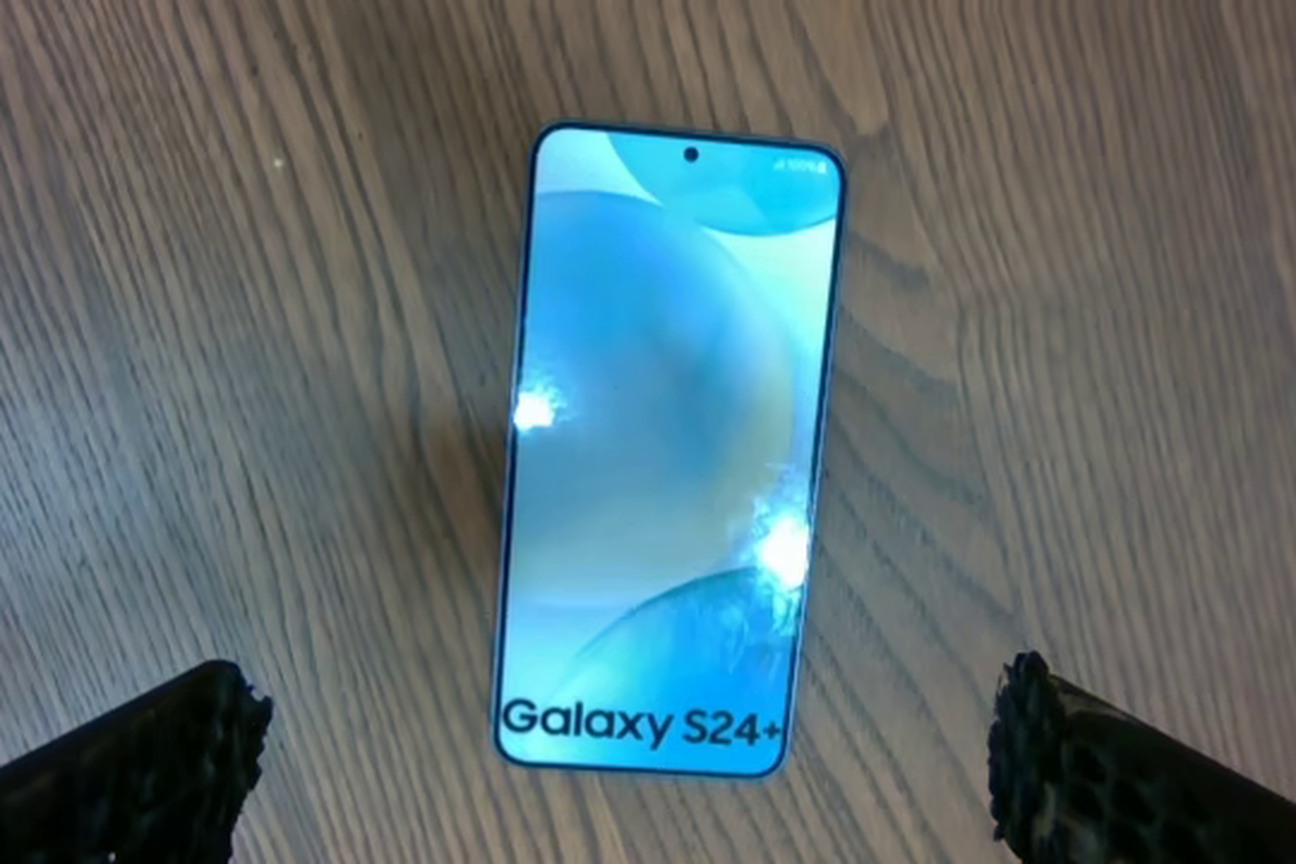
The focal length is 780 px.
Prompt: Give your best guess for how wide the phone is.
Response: 75 mm

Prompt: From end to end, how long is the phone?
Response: 156 mm

